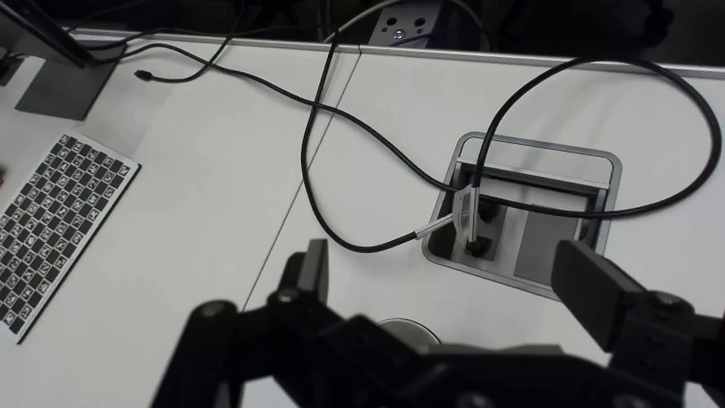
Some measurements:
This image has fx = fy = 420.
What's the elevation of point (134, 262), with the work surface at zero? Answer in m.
0.000 m
